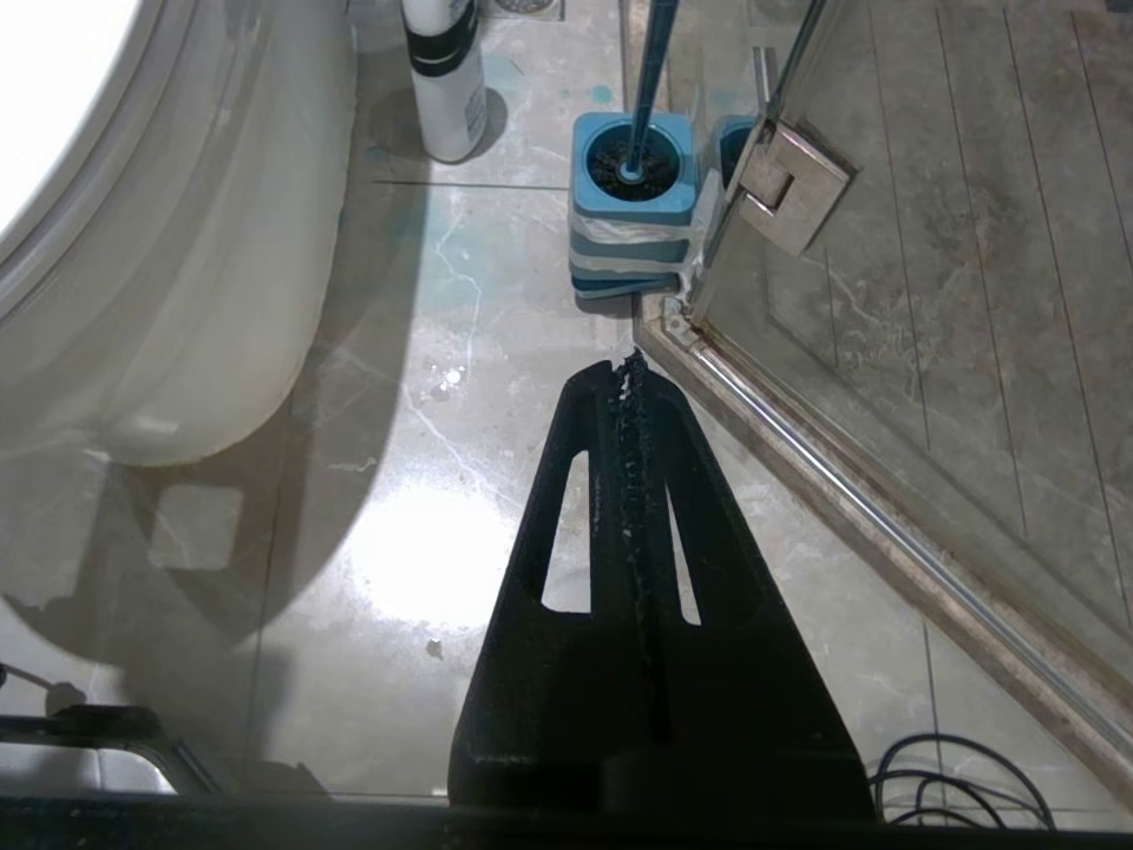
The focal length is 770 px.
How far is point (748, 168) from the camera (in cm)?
49.1
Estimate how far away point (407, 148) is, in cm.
81.8
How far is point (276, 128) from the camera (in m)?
0.471
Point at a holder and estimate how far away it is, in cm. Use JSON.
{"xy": [632, 177], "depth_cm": 62.1}
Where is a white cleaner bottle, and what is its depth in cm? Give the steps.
Location: (447, 83)
Endpoints: (413, 83), (483, 76)
Size in the image = sqrt((483 - 413)^2 + (83 - 76)^2) = 70 px
Physical size ≈ 6.9 cm
Depth = focal length * physical size / size in the image = 770 * 6.9 / 70 = 75.9 cm
